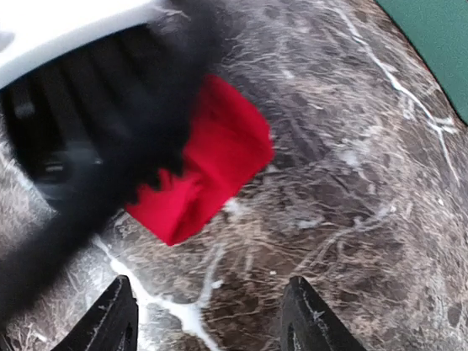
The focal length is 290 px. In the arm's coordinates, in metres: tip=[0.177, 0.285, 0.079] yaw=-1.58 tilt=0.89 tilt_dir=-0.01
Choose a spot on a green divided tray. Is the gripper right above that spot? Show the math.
Green divided tray: at (421, 7)
Where the gripper would land: (210, 285)
Error right in the picture: about 0.170 m
Error up in the picture: about 0.192 m
Picture right, in the arm's axes = (cos(yaw), sin(yaw)) = (cos(-1.58), sin(-1.58)) = (-0.009, -1.000)
Picture up, in the arm's axes = (-sin(yaw), cos(yaw)) = (1.000, -0.009)
Move = error right * picture right + error up * picture up = 0.170 * (-0.009, -1.000) + 0.192 * (1.000, -0.009) = (0.190, -0.172) m
New position = tip + move = (0.177, 0.285) + (0.190, -0.172) = (0.367, 0.113) m
Distance to move = sqrt(0.190^2 + (-0.172)^2) = 0.256 m
Lined up (within 0.02 m)? 0.256 >= 0.02, so no
